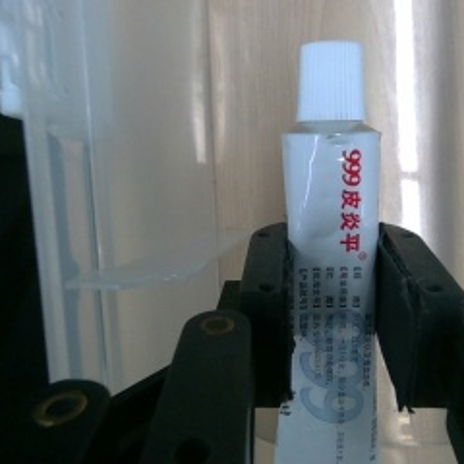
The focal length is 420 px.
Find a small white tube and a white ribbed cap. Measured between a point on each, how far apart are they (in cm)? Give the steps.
Small white tube: at (327, 430), depth ≈ 9.6 cm
White ribbed cap: at (331, 80), depth ≈ 9.2 cm
Difference in the image plane ≈ 7.9 cm
Depth difference = 9.6 - 9.2 = 0.4 cm
Total distance = sqrt(difference in the image plane^2 + depth difference^2) = sqrt(7.9^2 + 0.4^2) = 7.9 cm
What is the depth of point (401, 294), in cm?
8.2
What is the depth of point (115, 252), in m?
0.172
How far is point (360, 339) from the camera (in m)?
0.095
